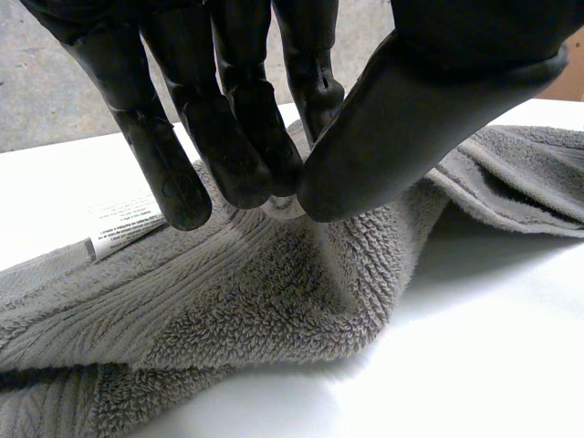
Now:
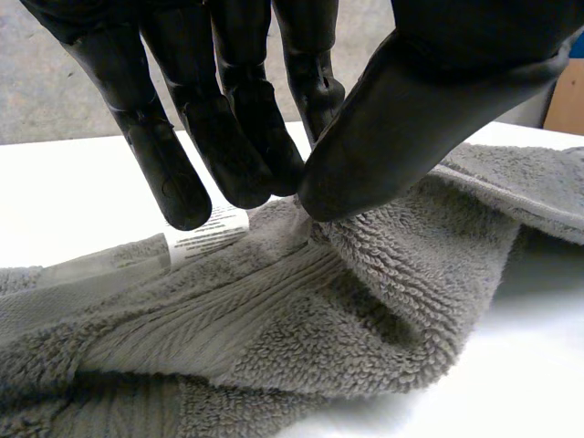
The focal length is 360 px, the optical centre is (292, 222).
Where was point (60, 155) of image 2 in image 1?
[0, 169]
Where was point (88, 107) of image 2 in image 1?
[25, 116]
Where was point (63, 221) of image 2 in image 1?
[1, 234]
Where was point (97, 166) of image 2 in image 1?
[39, 176]
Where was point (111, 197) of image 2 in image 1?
[53, 205]
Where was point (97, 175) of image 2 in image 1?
[39, 185]
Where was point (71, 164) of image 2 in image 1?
[12, 177]
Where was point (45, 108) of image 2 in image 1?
out of view
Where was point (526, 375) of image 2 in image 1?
[431, 319]
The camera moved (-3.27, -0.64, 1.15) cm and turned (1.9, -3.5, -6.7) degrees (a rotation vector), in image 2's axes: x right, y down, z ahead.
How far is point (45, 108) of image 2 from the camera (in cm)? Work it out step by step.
Match in image 1: out of view, so can't triangulate
Depth by eye ≈ 55.7 cm
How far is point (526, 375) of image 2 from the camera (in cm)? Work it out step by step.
Match in image 1: (431, 319)
Lens distortion: small
With the camera's turn undone = (431, 319) rotated by (-1.9, 3.5, 6.7) degrees = (445, 352)
Shift in x = 445 − 526 = -81 px
Pixels from centre = 445 − 292 = 153 px
Depth = (focal length × move right − pixels from centre × move ahead) / shift = (360 × (-3.27) − 153 × 1.15) / (-81) = (-1177.2 − 175.95) / (-81) = -1353.15 / (-81) = 16.7 cm
